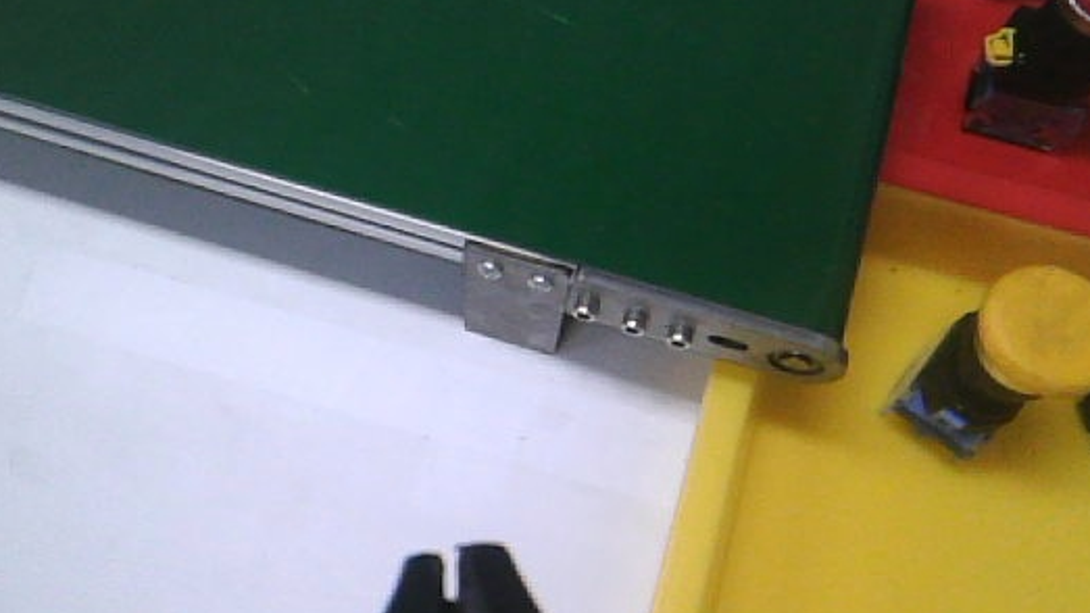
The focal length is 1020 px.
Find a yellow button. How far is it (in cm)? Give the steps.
Location: (1049, 328)
Edges: (1049, 267), (1049, 395)
Size in pixels = 395 - 267 = 128 px
True size: about 3.6 cm
Distance from the camera = focal length * true size / size in pixels = 1020 * 3.6 / 128 = 28.7 cm
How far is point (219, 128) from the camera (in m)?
0.313
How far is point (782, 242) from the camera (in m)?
0.299
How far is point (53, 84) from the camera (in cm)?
31.9
